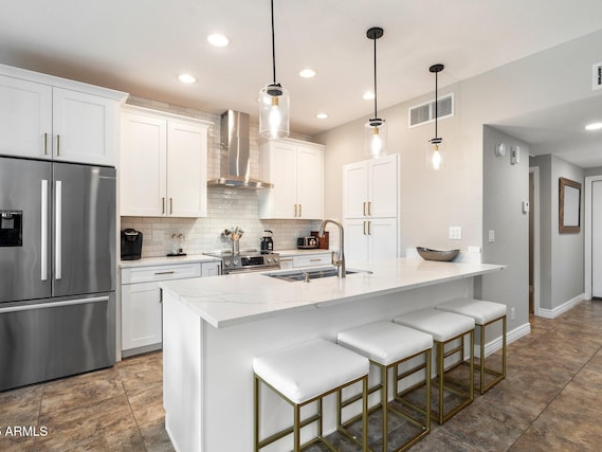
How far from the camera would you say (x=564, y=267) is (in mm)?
4808

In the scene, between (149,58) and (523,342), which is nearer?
(149,58)

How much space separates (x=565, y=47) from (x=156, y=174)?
3.88 metres

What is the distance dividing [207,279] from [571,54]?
3236 millimetres

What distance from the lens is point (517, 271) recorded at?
3609mm

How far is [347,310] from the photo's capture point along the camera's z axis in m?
2.08

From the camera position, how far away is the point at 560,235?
15.4ft

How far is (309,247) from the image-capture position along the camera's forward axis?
16.7 feet

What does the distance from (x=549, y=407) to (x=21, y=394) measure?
3.82 m

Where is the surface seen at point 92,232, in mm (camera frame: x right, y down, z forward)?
(-1778, 54, 2886)

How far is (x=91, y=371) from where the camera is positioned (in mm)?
2907

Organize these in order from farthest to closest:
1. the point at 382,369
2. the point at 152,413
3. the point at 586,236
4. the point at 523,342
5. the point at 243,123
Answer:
the point at 586,236, the point at 243,123, the point at 523,342, the point at 152,413, the point at 382,369

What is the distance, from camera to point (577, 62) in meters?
2.53

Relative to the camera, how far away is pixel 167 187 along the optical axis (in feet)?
12.0

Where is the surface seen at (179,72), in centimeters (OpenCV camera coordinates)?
(-115, -145, 317)

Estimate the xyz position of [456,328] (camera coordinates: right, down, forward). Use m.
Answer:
(1.03, 0.68, 2.16)

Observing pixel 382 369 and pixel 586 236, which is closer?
pixel 382 369

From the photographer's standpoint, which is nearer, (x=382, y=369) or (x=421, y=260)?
(x=382, y=369)

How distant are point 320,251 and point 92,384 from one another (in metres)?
2.93

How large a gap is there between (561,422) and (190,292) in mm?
2434

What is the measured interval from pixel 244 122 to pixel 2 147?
243 cm

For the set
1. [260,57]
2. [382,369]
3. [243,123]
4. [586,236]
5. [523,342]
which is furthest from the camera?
[586,236]

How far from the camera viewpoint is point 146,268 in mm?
3238
